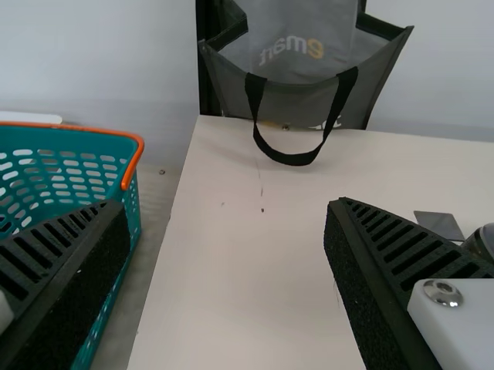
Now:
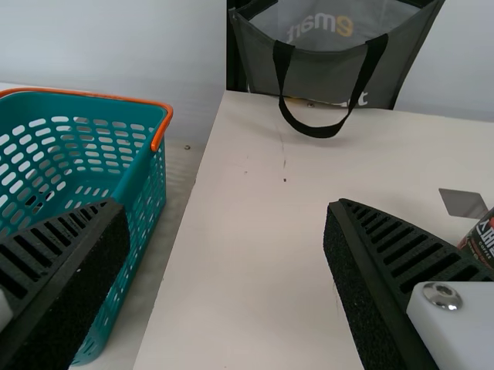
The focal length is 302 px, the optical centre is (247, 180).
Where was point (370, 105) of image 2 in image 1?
[343, 126]
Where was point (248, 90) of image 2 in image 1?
[222, 114]
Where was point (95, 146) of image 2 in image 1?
[63, 178]
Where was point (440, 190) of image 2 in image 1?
[415, 212]
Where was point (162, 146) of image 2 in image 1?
[135, 178]
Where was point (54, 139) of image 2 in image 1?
[17, 173]
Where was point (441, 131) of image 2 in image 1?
[413, 150]
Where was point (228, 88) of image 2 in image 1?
[201, 112]
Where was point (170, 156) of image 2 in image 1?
[144, 182]
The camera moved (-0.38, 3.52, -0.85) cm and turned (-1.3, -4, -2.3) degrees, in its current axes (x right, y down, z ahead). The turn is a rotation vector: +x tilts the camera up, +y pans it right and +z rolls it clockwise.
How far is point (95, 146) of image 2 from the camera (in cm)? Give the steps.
In image 1: (63, 178)
Lens distortion: small
With the camera's turn undone = (63, 178) rotated by (1.3, 4, 2.3) degrees = (91, 165)
Disparity in y = 165 - 146 = 19 px
Pixels from centre = 165 - 180 = -15 px
Depth = (focal length * move down - pixels from centre * move ahead) / disparity = (302 * 3.52 - (-15) * (-0.85)) / 19 = (1063.04 - 12.75) / 19 = 1050.29 / 19 = 55.3 cm
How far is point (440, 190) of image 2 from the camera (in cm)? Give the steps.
In image 1: (415, 212)
Lens distortion: small
With the camera's turn undone = (415, 212) rotated by (1.3, 4, 2.3) degrees = (442, 214)
Disparity in y = 214 - 190 = 24 px
Pixels from centre = 214 - 180 = 34 px
Depth = (focal length * move down - pixels from centre * move ahead) / disparity = (302 * 3.52 - 34 * (-0.85)) / 24 = (1063.04 - (-28.9)) / 24 = 1091.94 / 24 = 45.5 cm
